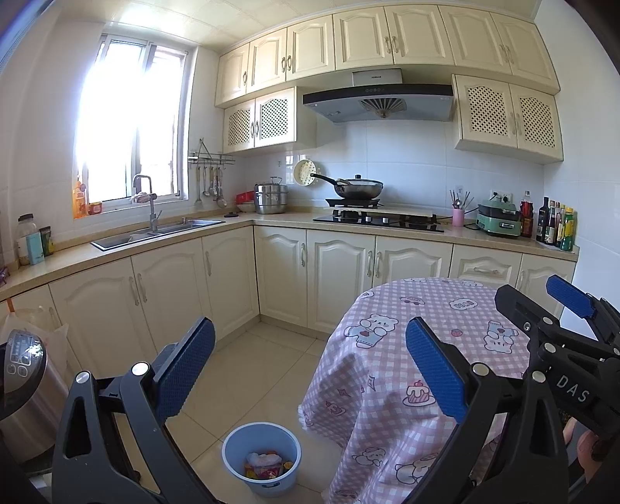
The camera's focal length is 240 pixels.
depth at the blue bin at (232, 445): 0.56m
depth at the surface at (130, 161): 1.22m
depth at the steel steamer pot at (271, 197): 1.79m
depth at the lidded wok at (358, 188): 1.39m
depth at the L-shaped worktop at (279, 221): 1.44m
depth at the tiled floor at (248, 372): 1.20m
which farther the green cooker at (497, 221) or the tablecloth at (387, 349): The green cooker
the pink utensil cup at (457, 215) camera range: 1.29m
